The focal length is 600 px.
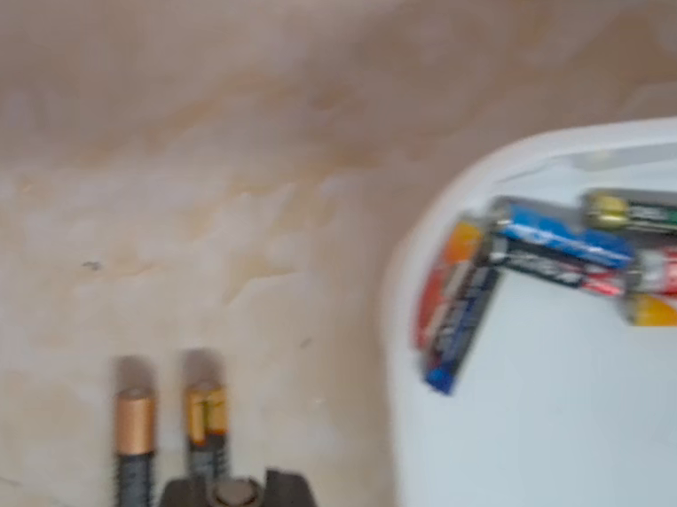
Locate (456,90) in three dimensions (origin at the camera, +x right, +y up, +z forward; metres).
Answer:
(0.040, 0.055, 0.218)

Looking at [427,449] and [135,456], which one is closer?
[135,456]

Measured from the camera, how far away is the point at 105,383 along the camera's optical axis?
201 mm

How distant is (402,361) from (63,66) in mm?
153

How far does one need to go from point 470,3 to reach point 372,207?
0.256 ft

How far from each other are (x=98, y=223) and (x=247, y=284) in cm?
5.6

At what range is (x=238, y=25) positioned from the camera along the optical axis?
205 mm

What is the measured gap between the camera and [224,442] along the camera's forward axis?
0.651 ft

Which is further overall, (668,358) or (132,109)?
(668,358)

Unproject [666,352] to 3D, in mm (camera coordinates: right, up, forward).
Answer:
(107, -29, 231)

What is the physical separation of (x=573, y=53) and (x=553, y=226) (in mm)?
61

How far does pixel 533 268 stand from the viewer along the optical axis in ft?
0.70

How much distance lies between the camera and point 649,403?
230 millimetres

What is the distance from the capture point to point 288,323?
0.691 feet

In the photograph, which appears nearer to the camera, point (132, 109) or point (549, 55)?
point (132, 109)

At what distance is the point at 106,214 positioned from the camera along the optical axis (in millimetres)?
199

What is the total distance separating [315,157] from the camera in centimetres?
21.1

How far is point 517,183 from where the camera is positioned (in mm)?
221

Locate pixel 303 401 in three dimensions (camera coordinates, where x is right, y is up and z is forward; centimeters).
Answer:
(-1.4, -4.6, 21.2)

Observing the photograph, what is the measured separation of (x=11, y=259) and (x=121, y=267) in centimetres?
3.9

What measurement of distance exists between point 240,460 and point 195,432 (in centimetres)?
2.2
